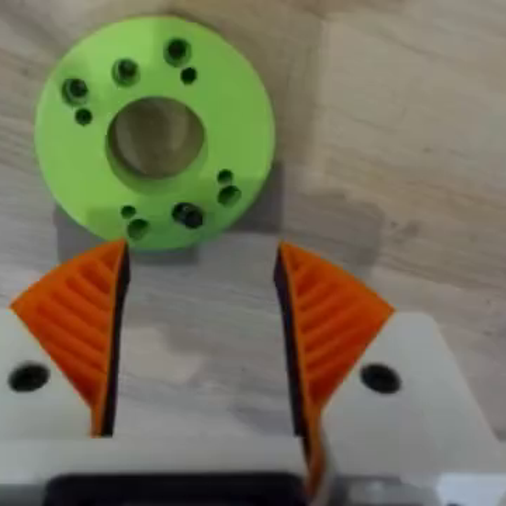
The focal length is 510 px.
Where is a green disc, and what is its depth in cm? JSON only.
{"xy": [152, 56], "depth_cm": 18.0}
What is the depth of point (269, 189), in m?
0.227
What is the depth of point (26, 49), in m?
0.194
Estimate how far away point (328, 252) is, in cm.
24.4
